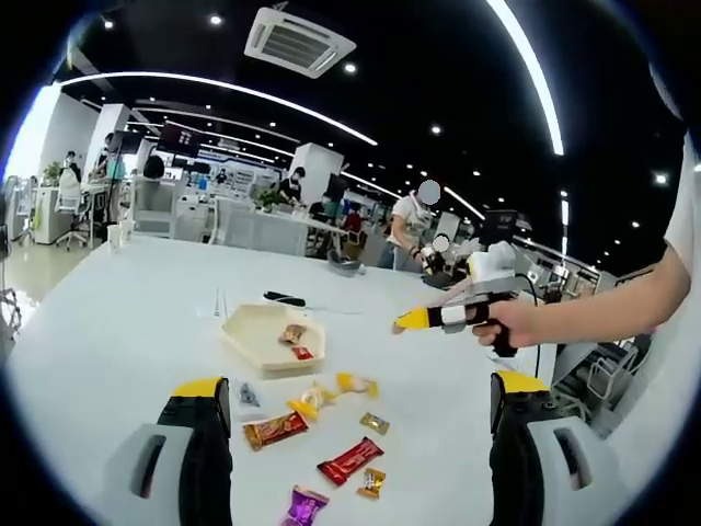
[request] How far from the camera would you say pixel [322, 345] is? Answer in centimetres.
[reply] 42.9 cm
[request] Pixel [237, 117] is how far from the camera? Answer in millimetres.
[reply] 4126 mm
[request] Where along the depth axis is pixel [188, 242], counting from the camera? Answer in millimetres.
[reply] 815 mm
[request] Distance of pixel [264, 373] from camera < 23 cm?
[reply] No
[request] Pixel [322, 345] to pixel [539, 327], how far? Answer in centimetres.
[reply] 37.6 cm
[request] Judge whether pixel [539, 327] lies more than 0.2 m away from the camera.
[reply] Yes
